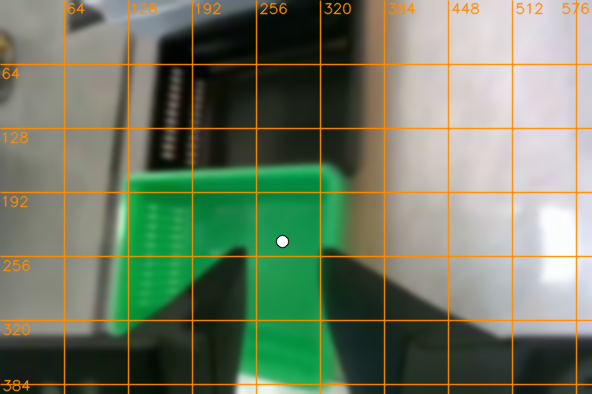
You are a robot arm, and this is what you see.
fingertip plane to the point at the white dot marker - 17.3 centimeters
